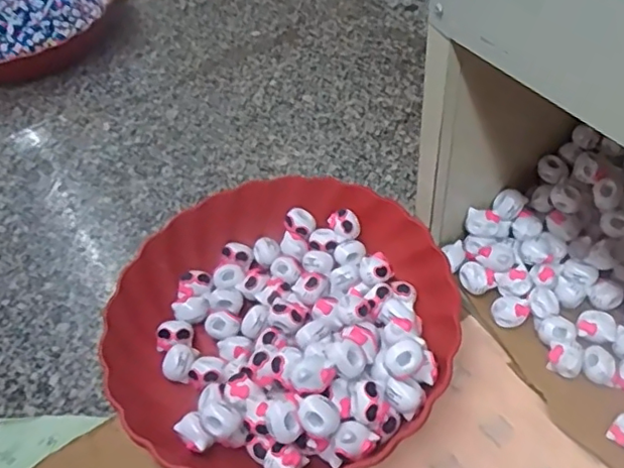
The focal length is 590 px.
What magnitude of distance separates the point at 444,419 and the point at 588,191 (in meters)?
0.206

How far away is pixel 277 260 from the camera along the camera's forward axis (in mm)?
472

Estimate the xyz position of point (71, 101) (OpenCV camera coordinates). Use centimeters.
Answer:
(-26.4, -14.6, 66.9)

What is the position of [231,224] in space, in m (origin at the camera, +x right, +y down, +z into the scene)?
(-0.065, -0.008, 0.486)

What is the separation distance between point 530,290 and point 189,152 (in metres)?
0.359

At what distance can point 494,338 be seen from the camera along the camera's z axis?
1.409 feet

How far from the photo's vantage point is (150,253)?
1.511 feet

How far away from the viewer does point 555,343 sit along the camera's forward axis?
0.386m

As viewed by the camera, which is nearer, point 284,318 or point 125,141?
point 284,318

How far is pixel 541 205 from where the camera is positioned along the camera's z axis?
451 mm

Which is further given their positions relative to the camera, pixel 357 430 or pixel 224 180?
pixel 224 180

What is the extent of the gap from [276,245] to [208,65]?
0.311 m

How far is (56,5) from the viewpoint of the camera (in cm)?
72.8

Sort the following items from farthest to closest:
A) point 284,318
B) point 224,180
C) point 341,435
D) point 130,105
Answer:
point 130,105 → point 224,180 → point 284,318 → point 341,435

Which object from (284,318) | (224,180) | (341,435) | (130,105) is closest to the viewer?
(341,435)

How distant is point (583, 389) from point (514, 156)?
0.175 meters

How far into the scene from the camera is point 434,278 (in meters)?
0.422

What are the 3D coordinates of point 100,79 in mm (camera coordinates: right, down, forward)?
(-239, -176, 688)

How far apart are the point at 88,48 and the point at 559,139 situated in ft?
1.773

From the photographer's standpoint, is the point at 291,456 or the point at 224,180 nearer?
the point at 291,456

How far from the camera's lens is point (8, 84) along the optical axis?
68.3 centimetres

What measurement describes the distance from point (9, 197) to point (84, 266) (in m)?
0.129

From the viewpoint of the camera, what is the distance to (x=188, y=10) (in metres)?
0.772
